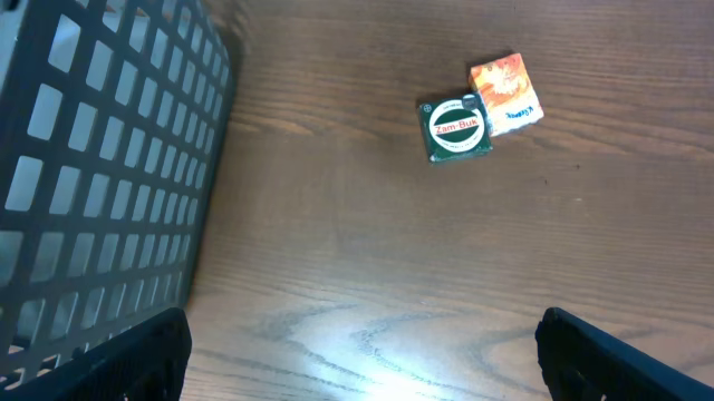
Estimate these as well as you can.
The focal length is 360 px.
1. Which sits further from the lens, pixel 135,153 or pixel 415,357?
Pixel 415,357
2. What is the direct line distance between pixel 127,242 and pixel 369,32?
33.0 cm
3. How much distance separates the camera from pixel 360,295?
38.5 cm
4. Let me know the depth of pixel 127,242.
25.5 cm
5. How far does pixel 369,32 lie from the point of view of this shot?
42.0 cm
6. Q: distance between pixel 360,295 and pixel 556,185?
23.9 cm
